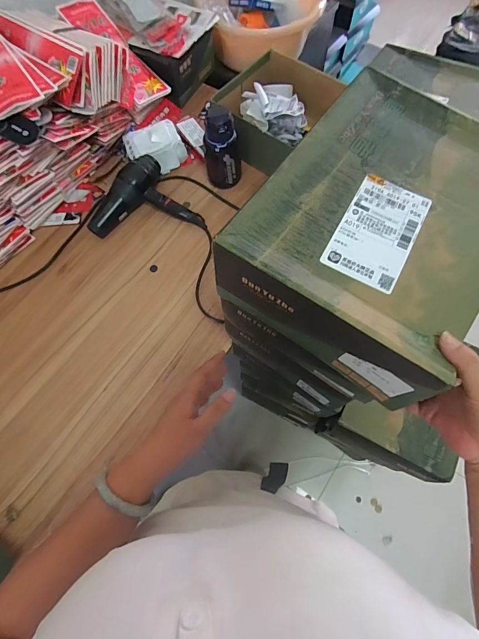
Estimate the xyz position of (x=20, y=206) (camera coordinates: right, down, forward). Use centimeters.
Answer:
(-53.1, -27.3, 82.4)

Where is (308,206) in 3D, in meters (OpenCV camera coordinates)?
(0.073, -0.119, 0.359)

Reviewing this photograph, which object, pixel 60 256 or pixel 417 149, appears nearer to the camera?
pixel 417 149

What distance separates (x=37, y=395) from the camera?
728 millimetres

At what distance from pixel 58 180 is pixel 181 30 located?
1.742ft

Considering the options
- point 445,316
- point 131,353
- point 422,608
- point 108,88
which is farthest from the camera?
point 108,88

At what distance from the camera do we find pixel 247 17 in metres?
1.18

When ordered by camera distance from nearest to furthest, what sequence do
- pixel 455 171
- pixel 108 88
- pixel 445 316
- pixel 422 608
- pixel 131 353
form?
1. pixel 422 608
2. pixel 445 316
3. pixel 455 171
4. pixel 131 353
5. pixel 108 88

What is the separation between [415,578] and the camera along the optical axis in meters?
1.17

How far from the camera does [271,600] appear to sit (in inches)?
8.28

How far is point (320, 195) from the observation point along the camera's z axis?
1.198ft

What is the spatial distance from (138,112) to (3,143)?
368mm

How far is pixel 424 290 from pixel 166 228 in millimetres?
689

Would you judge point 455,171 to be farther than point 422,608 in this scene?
Yes

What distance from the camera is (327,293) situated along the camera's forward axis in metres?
0.32

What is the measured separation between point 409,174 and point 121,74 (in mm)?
801

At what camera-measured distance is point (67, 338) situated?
2.542ft

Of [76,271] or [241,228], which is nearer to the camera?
[241,228]

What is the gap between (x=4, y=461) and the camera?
675 mm

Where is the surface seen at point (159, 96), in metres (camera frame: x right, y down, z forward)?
(-0.216, -0.605, 0.923)

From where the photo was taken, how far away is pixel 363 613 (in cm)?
19.9

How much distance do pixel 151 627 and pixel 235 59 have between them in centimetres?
139.6

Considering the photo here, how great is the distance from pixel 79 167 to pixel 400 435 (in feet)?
3.39
